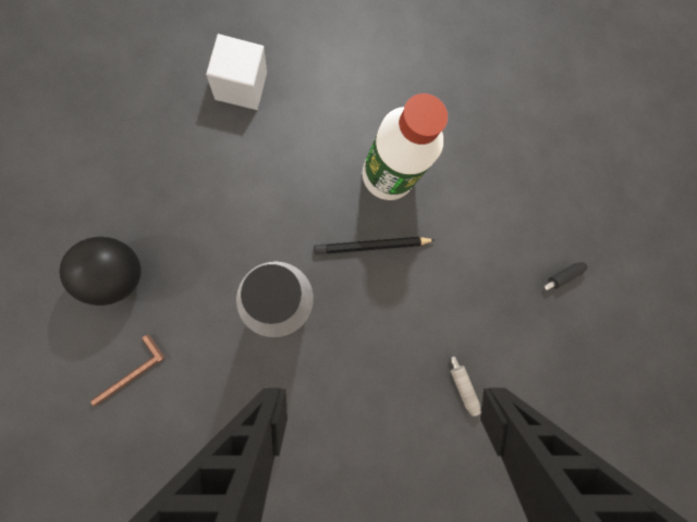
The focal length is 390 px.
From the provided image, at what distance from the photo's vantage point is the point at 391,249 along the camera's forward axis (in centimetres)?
34.8

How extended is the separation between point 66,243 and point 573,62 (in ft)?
1.667

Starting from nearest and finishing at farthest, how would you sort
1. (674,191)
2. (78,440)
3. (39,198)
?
(78,440)
(39,198)
(674,191)

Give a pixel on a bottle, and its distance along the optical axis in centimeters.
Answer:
(274, 299), 19.5 centimeters

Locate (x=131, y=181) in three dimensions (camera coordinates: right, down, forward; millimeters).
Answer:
(-182, -67, 326)

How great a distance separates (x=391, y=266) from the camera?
0.345 m

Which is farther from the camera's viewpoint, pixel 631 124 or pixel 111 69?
pixel 631 124

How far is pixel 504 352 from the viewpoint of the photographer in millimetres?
346

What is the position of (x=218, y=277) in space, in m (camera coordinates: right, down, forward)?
(-0.108, 0.014, 0.323)

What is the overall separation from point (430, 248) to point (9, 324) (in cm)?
34.3

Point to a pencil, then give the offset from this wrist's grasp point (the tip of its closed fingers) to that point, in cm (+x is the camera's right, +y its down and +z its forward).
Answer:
(369,245), offset (0.8, -5.5, 22.5)

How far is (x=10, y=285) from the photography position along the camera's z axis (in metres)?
0.301

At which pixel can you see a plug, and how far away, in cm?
(465, 387), 32.5 cm

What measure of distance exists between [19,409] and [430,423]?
0.317 m

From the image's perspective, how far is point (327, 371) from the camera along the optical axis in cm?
32.3

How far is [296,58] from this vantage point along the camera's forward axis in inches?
14.38

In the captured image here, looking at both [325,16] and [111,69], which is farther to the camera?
[325,16]

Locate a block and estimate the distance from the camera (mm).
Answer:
[237, 72], 315 mm

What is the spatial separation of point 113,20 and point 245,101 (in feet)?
0.463

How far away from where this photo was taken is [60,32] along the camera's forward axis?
1.111 feet

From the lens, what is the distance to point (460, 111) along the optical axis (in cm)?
38.0

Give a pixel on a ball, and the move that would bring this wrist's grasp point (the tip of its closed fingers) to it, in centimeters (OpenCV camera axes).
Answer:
(100, 271), offset (-17.9, -3.4, 15.4)

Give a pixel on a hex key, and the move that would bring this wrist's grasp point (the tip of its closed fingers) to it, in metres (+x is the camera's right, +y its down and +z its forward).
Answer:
(134, 373), offset (-0.174, 0.045, 0.186)
